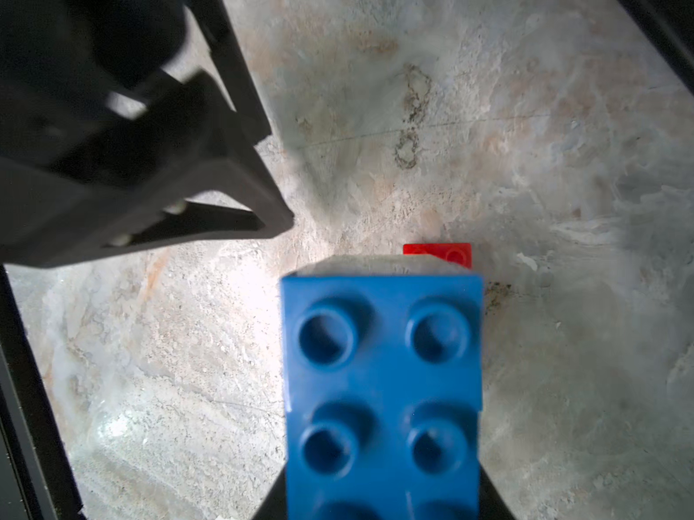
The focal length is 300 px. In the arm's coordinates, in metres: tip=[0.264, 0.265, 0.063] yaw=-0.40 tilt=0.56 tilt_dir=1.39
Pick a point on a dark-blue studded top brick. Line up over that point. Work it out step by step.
Dark-blue studded top brick: at (397, 485)
Going straight down, the gripper lands at: (377, 434)
Error right in the image ≈ 0.009 m
Error up in the image ≈ 0.008 m (as if seen from straight overhead; perspective puts the point's pixel below the landing spot)
Image right, in the arm's axes = (cos(yaw), sin(yaw)) = (cos(-0.40), sin(-0.40)) = (0.921, -0.389)
Image up, in the arm's axes = (-sin(yaw), cos(yaw)) = (0.389, 0.921)
Move = error right × image right + error up × image up = 0.009 × (0.921, -0.389) + 0.008 × (0.389, 0.921) = (0.011, 0.004) m
Target = tip + move = (0.264, 0.265) + (0.011, 0.004) = (0.275, 0.269) m
Distance to move = √(0.011² + 0.004²) = 0.012 m
Lined up already (within 0.02 m)? 0.012 < 0.02, so yes
